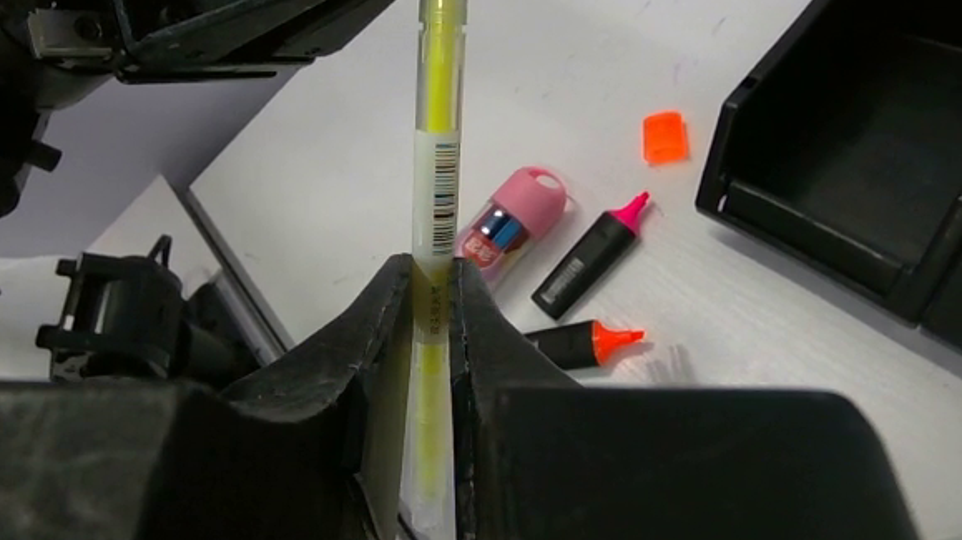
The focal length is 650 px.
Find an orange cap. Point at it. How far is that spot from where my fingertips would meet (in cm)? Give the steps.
Where the fingertips would meet: pixel (430, 275), depth ≈ 14.9 cm
Orange cap: pixel (665, 142), depth ≈ 42.3 cm
Forward = object depth - fingertip depth = 42.3 - 14.9 = 27.4 cm
Right of the fingertips ≈ 14.1 cm
Down from the fingertips ≈ -5.1 cm
Distance = sqrt(forward^2 + right^2 + down^2) = sqrt(27.4^2 + 14.1^2 + (-5.1)^2) = 31.2 cm
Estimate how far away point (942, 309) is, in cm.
27.7
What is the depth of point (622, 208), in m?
0.425
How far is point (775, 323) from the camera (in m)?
0.345
